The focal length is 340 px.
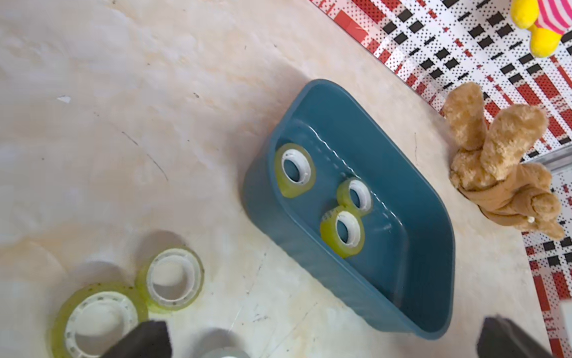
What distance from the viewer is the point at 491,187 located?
53.4cm

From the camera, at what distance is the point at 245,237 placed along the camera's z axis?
30.4 cm

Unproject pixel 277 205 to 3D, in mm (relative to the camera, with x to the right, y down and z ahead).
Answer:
(-5, 18, 258)

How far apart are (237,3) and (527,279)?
0.697 m

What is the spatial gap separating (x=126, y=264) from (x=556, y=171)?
35.52 inches

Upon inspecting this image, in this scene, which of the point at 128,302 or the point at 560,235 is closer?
the point at 128,302

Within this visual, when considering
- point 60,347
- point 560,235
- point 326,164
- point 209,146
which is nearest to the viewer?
point 60,347

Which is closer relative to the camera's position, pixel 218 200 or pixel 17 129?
pixel 17 129

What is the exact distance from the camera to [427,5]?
1.708 feet

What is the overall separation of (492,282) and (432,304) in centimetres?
27.1

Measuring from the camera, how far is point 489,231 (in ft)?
1.984

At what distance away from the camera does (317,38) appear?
477 mm

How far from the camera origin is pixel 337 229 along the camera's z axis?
0.367m

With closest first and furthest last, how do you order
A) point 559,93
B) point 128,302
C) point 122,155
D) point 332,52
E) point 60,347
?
point 60,347 → point 128,302 → point 122,155 → point 332,52 → point 559,93

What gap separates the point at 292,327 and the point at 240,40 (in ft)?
0.927

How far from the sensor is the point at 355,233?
362mm

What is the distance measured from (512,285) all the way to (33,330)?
673mm

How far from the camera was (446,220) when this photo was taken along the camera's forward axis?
39.2 cm

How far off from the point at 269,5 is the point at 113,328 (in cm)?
37.3

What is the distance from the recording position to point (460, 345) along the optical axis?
1.432ft

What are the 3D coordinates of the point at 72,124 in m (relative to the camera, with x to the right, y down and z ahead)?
(-0.147, -0.037, 0.251)

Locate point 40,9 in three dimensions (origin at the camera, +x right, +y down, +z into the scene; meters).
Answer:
(-0.182, -0.119, 0.262)

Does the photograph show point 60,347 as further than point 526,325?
No
